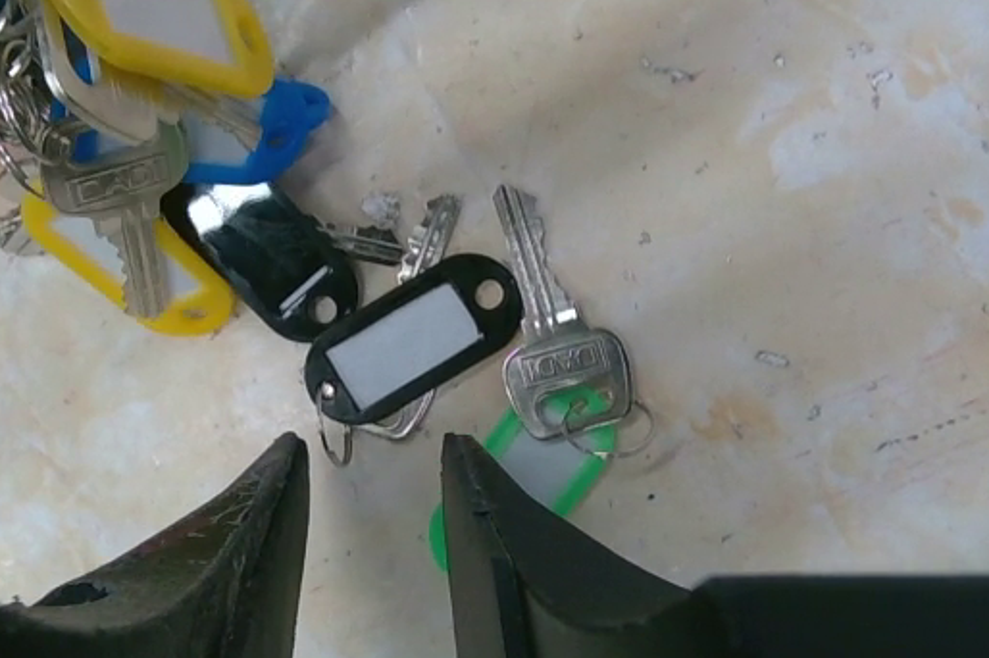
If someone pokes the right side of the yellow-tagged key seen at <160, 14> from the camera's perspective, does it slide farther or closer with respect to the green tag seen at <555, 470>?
farther
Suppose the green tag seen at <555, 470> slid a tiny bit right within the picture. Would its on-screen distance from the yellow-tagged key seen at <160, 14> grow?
yes
